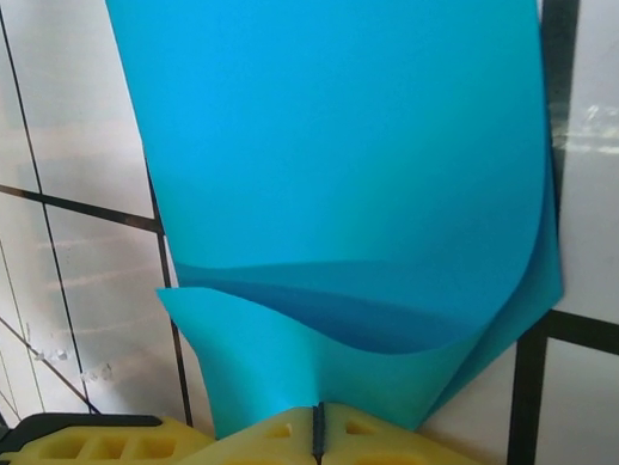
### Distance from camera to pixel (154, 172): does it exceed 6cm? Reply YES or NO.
YES

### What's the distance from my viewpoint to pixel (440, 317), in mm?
Close to 72mm.

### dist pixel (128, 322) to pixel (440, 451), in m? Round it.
My estimate is 0.13m.

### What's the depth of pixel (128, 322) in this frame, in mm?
163mm from the camera.

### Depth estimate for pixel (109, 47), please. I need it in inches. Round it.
Close to 5in.

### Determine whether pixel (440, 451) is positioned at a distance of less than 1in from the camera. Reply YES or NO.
NO

